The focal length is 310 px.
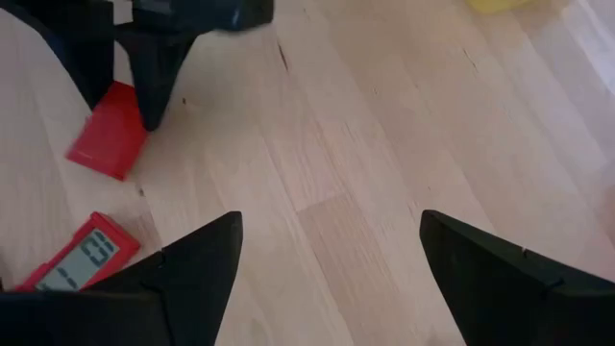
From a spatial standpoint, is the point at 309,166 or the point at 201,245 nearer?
the point at 201,245

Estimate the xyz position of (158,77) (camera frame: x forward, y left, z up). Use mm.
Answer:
(184, 87, 55)

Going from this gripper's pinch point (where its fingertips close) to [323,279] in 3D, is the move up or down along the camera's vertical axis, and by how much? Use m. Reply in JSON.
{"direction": "down", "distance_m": 0.058}

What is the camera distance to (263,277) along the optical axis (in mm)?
218

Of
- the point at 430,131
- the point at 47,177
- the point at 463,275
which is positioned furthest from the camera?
the point at 430,131

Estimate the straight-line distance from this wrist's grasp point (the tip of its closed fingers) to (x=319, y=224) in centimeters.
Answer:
12.5

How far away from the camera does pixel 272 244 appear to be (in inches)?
8.80

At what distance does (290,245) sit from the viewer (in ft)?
0.74

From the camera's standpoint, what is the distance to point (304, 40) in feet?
0.88

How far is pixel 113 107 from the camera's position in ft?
0.67

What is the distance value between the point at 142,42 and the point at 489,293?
177 millimetres

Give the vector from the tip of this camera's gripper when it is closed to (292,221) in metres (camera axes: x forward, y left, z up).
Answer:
(0.120, 0.020, -0.018)

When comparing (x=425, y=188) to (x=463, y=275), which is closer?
(x=463, y=275)

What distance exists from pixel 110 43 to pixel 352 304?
242mm

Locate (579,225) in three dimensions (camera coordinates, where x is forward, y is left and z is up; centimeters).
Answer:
(26.1, -23.1, -4.6)

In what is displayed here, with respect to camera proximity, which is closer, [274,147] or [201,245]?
[201,245]

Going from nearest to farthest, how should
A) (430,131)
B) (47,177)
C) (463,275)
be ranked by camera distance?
(463,275) → (47,177) → (430,131)

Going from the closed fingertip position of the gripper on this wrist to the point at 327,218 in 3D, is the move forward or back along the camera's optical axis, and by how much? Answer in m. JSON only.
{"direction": "forward", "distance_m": 0.124}

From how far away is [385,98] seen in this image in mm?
266

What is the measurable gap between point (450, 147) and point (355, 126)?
0.274 feet

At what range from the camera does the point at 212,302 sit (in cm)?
8.1

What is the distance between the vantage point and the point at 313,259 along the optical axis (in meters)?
0.23

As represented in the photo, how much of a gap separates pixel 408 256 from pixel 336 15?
214 millimetres

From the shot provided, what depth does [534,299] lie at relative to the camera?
61 mm

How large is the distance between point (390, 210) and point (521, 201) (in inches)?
4.56

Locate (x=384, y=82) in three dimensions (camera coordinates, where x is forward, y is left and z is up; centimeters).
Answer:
(26.9, -6.8, 7.7)

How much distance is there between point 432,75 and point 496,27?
0.308 feet
